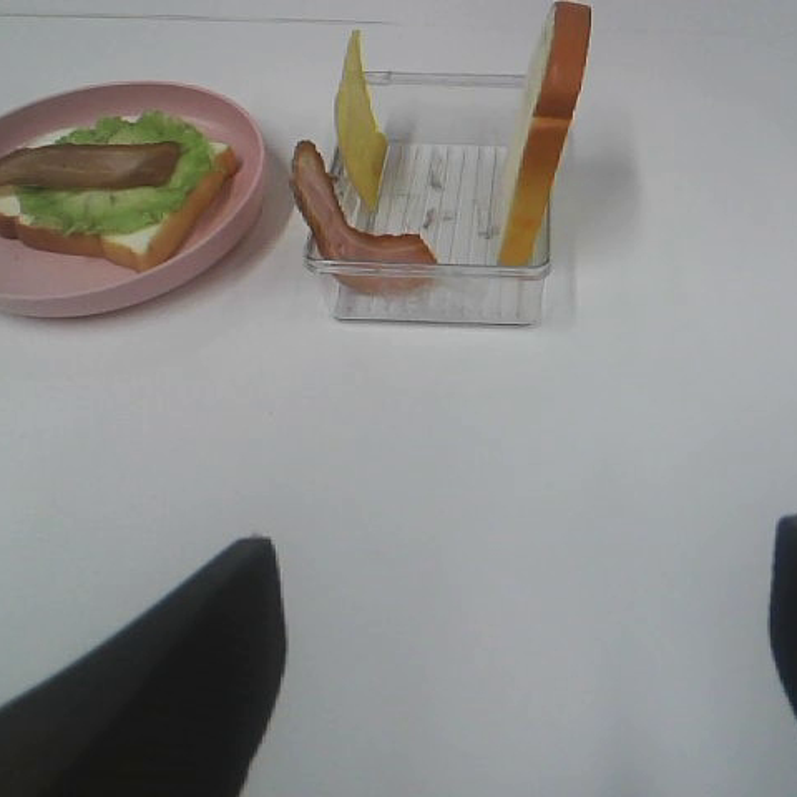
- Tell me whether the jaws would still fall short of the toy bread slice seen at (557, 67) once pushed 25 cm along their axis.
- yep
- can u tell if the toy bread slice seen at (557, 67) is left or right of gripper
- right
